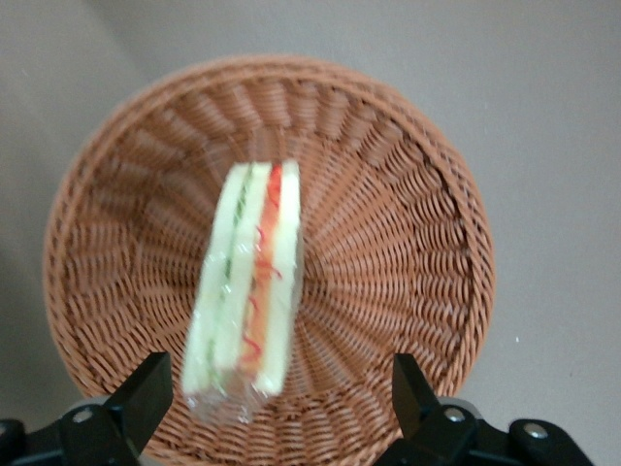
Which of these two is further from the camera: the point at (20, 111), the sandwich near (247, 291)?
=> point at (20, 111)
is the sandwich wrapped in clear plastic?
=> Yes, it is.
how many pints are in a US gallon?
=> There are 8 pints in a US gallon.
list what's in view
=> A wrapped sandwich, a round wicker basket, a plain grey surface and two black gripper fingers.
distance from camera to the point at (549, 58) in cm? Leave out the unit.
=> 28
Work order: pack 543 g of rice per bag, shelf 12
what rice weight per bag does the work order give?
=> 543 g
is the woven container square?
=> No, it's round.
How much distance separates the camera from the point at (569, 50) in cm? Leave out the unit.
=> 28
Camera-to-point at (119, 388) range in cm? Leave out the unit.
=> 12
